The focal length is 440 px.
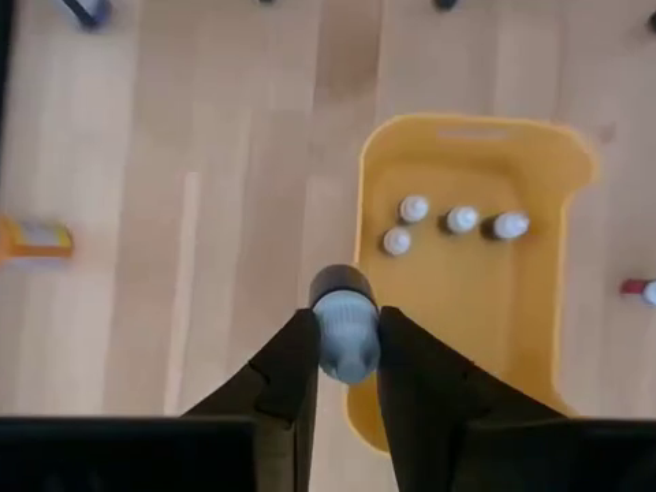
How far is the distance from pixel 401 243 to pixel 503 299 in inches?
3.86

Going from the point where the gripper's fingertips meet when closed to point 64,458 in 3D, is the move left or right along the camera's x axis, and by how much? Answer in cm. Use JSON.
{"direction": "left", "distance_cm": 2.6}

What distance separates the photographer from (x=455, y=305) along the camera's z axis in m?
0.339

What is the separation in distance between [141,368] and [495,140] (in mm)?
299

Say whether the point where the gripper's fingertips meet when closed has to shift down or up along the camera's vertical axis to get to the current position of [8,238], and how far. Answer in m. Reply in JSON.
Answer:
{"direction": "up", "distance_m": 0.025}

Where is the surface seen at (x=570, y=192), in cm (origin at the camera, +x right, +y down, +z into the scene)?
(16.0, -3.6, 29.8)

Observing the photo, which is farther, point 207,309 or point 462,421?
point 207,309

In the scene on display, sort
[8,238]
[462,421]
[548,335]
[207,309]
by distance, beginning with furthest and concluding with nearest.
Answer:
[207,309]
[548,335]
[8,238]
[462,421]

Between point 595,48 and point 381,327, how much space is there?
1.224 ft

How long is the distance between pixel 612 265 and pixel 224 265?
299 millimetres

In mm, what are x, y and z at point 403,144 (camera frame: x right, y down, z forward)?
(51, -69, 302)

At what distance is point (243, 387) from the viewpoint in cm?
6.4

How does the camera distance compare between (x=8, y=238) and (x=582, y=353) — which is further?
(x=582, y=353)

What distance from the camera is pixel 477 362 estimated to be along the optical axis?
1.103 feet

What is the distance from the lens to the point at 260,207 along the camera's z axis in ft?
1.110

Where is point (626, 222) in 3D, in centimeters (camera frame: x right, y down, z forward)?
(23.1, -1.9, 35.1)

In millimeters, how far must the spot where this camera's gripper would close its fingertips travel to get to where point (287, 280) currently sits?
230

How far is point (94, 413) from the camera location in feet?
1.061

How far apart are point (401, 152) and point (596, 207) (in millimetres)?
164

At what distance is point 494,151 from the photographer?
0.307 m

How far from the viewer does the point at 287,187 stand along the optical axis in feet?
1.116

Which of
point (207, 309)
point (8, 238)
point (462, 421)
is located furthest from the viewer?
point (207, 309)

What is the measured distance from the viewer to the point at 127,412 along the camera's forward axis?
32.5 cm

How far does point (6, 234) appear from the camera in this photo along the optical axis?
0.256 meters

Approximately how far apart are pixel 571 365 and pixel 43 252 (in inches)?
15.46

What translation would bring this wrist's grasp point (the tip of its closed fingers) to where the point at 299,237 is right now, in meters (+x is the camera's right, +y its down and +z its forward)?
(-0.027, -0.027, 0.229)

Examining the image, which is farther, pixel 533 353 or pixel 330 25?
pixel 330 25
